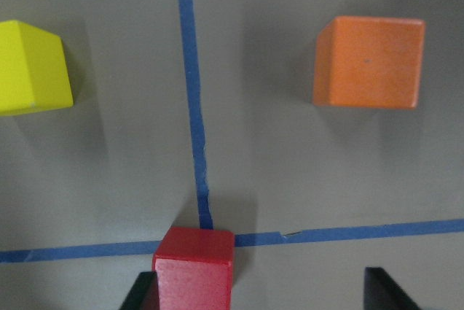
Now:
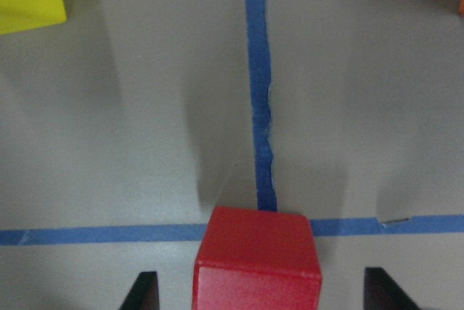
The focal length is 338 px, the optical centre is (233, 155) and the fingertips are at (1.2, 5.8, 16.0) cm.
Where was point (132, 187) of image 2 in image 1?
[112, 215]
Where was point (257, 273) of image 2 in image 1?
[194, 263]
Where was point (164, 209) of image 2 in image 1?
[134, 230]
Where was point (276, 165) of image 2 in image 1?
[211, 197]
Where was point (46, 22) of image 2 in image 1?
[59, 106]
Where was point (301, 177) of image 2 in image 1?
[228, 205]
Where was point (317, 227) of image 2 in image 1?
[240, 239]
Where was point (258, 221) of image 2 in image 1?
[199, 234]
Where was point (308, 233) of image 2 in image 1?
[231, 241]
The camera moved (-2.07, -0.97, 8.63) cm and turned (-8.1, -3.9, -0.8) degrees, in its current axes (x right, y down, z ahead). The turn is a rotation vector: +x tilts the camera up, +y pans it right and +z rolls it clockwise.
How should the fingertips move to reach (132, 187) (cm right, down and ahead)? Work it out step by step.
Match in image 1: (112, 215)
Lens distortion: small
With the camera's turn undone = (112, 215) rotated by (8.1, 3.9, 0.8) degrees = (138, 164)
Parallax in y = 164 − 187 = -23 px
Pixels from centre = 164 − 155 = 9 px
Depth = (focal length × move down − pixels from centre × move ahead) ÷ parallax = (338 × (-0.97) − 9 × 8.63) ÷ (-23) = (-327.86 − 77.67) ÷ (-23) = -405.53 ÷ (-23) = 17.6 cm
Right of the camera = (x − centre x) × depth ÷ focal length = (132 − 233) × 17.6 ÷ 338 = -5.3 cm
Down from the camera = (y − centre y) × depth ÷ focal length = (187 − 155) × 17.6 ÷ 338 = 1.7 cm
From the fingertips = (right, down, depth) − fingertips = (-5.3, 1.7, 17.6) − (1.2, 5.8, 16.0) = (-6.5, -4.1, 1.6) cm
Would closing now pinch that exact spot? no
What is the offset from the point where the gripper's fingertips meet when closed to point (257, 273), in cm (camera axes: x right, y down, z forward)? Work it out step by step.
Match in image 1: (194, 263)
Lens distortion: small
With the camera's turn undone = (194, 263) rotated by (8.1, 3.9, 0.8) degrees = (217, 211)
Parallax in y = 211 − 273 = -62 px
Pixels from centre = 211 − 155 = 56 px
Depth = (focal length × move down − pixels from centre × move ahead) ÷ parallax = (338 × (-0.97) − 56 × 8.63) ÷ (-62) = (-327.86 − 483.28) ÷ (-62) = -811.14 ÷ (-62) = 13.1 cm
Right of the camera = (x − centre x) × depth ÷ focal length = (257 − 233) × 13.1 ÷ 338 = 0.9 cm
Down from the camera = (y − centre y) × depth ÷ focal length = (273 − 155) × 13.1 ÷ 338 = 4.6 cm
From the fingertips = (right, down, depth) − fingertips = (0.9, 4.6, 13.1) − (1.2, 5.8, 16.0) = (-0.3, -1.2, -2.9) cm
Would closing now pinch that exact spot? maybe
